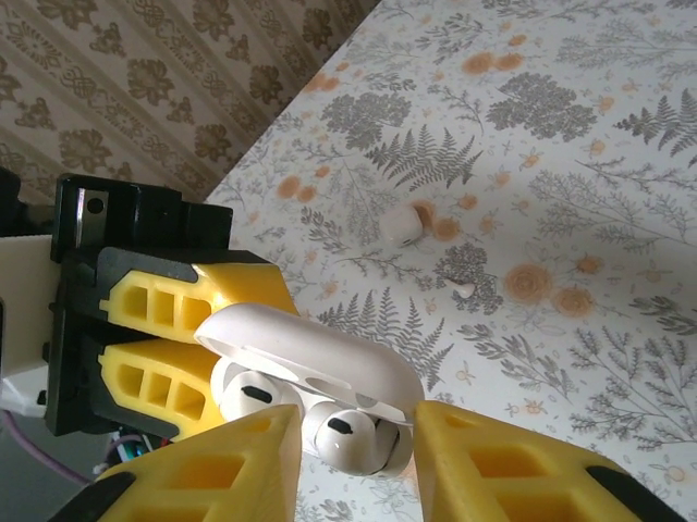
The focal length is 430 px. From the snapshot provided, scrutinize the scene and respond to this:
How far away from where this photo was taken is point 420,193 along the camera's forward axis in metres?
0.50

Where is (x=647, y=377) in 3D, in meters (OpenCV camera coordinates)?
(0.224, 0.089, 0.318)

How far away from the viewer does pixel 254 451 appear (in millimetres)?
69

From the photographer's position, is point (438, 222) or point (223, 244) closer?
point (223, 244)

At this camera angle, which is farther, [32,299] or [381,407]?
[32,299]

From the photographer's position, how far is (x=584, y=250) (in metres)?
0.38

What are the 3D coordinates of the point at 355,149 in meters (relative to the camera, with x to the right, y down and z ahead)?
(0.005, -0.154, 0.588)

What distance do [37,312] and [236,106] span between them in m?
0.66

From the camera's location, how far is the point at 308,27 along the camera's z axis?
0.76 meters

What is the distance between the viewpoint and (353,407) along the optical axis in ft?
0.34

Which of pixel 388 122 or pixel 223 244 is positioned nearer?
pixel 223 244

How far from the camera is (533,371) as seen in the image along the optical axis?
0.36 meters

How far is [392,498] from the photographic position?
1.178ft

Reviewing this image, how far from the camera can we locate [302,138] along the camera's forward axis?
0.66 meters

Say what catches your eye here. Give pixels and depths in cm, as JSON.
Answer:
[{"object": "table", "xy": [566, 163], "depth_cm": 43.3}]

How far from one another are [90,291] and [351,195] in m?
0.43

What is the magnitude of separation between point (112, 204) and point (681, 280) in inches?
15.75

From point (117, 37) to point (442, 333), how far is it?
59.0cm
